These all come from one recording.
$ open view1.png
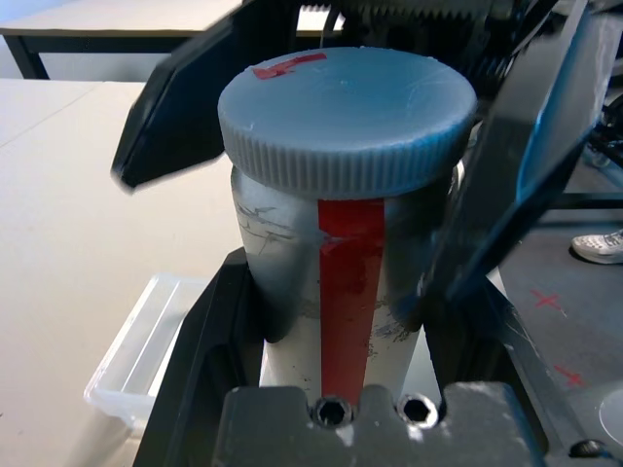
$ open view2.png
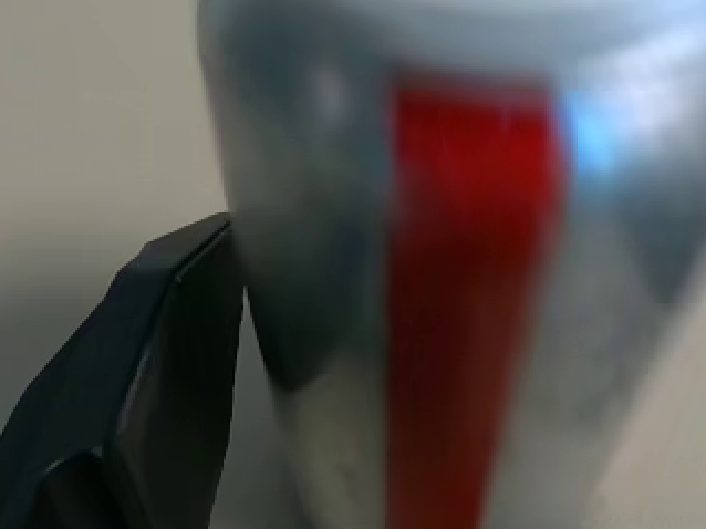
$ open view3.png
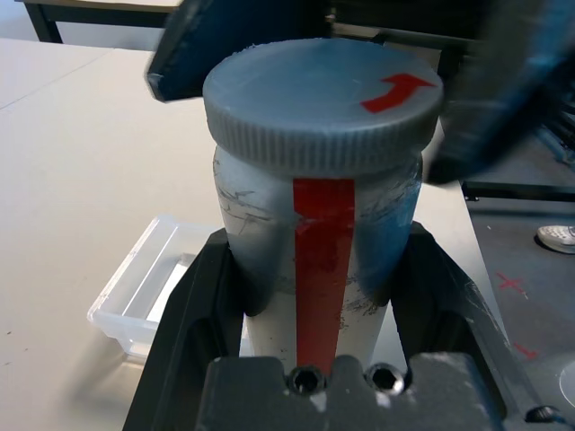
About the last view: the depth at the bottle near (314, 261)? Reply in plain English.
The bottle near (314, 261) sits 0.081 metres from the camera.
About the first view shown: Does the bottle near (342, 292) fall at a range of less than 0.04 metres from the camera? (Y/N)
N.
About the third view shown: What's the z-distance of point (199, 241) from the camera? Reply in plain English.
The distance from the camera to point (199, 241) comes out to 0.281 metres.
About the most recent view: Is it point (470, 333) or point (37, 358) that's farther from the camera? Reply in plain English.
Comparing point (470, 333) with point (37, 358), the object at greater depth is point (37, 358).
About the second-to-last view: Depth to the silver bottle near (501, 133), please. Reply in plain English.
The distance from the camera to the silver bottle near (501, 133) comes out to 0.071 metres.
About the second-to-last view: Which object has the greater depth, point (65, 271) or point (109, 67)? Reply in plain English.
Out of point (65, 271) and point (109, 67), the one further from the camera is point (109, 67).
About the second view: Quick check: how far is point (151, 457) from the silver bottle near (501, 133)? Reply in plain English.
The real-world distance between point (151, 457) and the silver bottle near (501, 133) is approximately 0.046 metres.
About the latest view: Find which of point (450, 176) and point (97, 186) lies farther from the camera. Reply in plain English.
From the camera's viewpoint, the farther of point (450, 176) and point (97, 186) is point (97, 186).
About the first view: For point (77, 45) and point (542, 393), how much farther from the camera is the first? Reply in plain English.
The extra depth of point (77, 45) over point (542, 393) is 1.107 metres.
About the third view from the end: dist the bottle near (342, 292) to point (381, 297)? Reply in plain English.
The bottle near (342, 292) and point (381, 297) sit about 0.011 metres from each other.
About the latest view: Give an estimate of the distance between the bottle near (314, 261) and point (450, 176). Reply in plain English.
The bottle near (314, 261) and point (450, 176) sit about 0.034 metres from each other.
